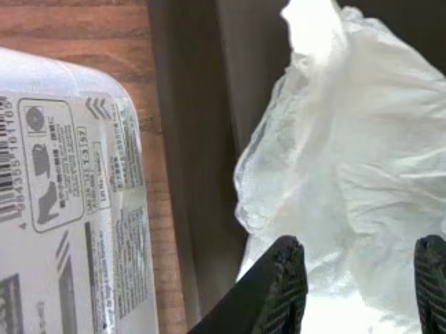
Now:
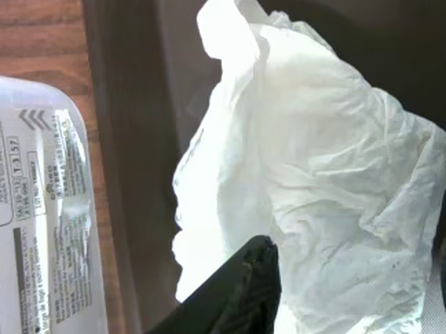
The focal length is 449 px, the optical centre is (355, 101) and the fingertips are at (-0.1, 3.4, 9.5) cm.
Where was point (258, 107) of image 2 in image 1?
[337, 106]
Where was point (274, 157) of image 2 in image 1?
[353, 157]
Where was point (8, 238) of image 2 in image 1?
[81, 233]
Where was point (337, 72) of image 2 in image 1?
[424, 74]
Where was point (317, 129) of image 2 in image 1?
[402, 131]
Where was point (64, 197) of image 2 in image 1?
[124, 189]
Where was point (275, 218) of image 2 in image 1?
[348, 218]
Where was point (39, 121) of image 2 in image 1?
[101, 110]
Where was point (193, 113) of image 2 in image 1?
[247, 104]
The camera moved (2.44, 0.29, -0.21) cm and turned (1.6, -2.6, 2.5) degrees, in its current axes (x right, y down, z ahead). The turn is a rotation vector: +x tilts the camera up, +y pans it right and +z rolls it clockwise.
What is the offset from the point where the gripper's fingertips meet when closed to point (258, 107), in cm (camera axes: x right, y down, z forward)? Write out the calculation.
In image 1: (337, 106)
Lens distortion: small
With the camera's turn undone = (337, 106) rotated by (-1.6, 2.6, -2.5) degrees = (358, 119)
Shift in x = 358 - 258 = 100 px
Pixels from centre = 358 - 355 = 3 px
Depth = (focal length · move right - pixels from centre · move ahead) / shift = (449 · 2.44 - 3 · (-0.21)) / 100 = (1095.56 - (-0.63)) / 100 = 1096.19 / 100 = 11.0 cm
Right of the camera = (x - centre x) · depth / focal length = (258 - 355) · 11.0 / 449 = -2.4 cm
Down from the camera = (y - centre y) · depth / focal length = (107 - 101) · 11.0 / 449 = 0.1 cm
Offset = (right, down, depth) - fingertips = (-2.4, 0.1, 11.0) - (-0.1, 3.4, 9.5) = (-2.3, -3.3, 1.5) cm
Between the fingers? no
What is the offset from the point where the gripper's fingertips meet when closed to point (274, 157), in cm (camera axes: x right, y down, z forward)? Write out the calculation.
In image 1: (353, 157)
Lens distortion: small
With the camera's turn undone = (353, 157) rotated by (-1.6, 2.6, -2.5) degrees = (376, 169)
Shift in x = 376 - 274 = 102 px
Pixels from centre = 376 - 355 = 21 px
Depth = (focal length · move right - pixels from centre · move ahead) / shift = (449 · 2.44 - 21 · (-0.21)) / 102 = (1095.56 - (-4.41)) / 102 = 1099.97 / 102 = 10.8 cm
Right of the camera = (x - centre x) · depth / focal length = (274 - 355) · 10.8 / 449 = -1.9 cm
Down from the camera = (y - centre y) · depth / focal length = (157 - 101) · 10.8 / 449 = 1.3 cm
Offset = (right, down, depth) - fingertips = (-1.9, 1.3, 10.8) - (-0.1, 3.4, 9.5) = (-1.8, -2.1, 1.3) cm
Between the fingers? no
